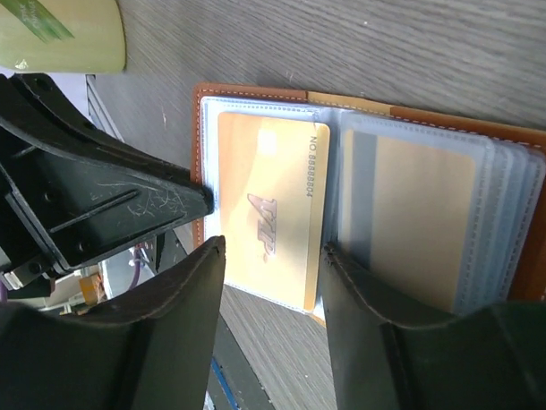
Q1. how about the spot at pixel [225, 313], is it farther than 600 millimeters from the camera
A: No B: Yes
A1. A: No

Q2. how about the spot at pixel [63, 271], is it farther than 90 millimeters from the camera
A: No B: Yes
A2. B: Yes

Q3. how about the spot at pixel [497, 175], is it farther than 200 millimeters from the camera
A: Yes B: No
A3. B: No

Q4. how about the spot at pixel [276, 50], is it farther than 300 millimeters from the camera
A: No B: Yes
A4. A: No

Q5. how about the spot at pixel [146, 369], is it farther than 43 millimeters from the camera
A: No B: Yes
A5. B: Yes

